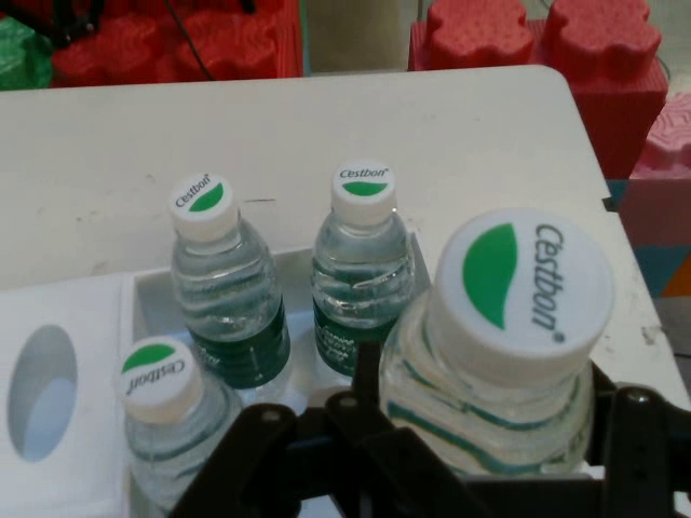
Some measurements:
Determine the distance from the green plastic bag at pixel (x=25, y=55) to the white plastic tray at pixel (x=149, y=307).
20.1 in
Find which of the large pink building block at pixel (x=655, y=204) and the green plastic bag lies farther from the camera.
the large pink building block
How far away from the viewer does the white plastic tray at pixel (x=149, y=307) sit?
17.3 in
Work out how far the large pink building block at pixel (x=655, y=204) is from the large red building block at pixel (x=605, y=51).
10.9 in
